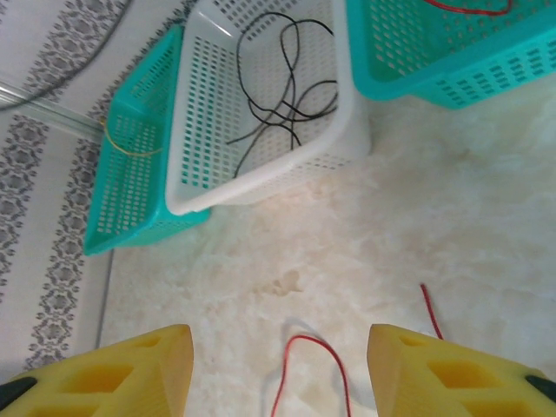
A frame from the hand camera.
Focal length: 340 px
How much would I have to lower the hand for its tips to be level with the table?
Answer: 221mm
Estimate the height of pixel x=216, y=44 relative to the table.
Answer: 62mm
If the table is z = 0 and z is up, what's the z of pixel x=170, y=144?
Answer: 107mm
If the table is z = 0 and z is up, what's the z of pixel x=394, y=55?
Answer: 70mm
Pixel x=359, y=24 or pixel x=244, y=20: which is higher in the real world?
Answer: pixel x=359, y=24
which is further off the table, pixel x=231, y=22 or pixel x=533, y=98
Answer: pixel x=231, y=22
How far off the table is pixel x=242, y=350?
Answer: 0mm
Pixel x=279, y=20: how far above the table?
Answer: 16mm
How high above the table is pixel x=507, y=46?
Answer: 104mm
